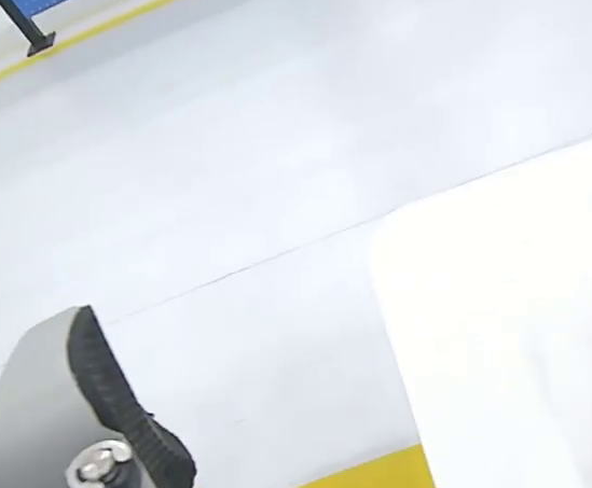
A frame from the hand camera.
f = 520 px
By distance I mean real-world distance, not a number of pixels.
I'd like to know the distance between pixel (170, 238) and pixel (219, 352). 43.0 centimetres
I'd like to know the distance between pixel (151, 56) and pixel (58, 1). 68.6 centimetres
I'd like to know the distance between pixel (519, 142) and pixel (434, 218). 103.6 centimetres
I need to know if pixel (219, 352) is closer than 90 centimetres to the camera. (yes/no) No
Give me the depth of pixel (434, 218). 39.6 centimetres
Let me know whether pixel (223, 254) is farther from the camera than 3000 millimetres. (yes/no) No
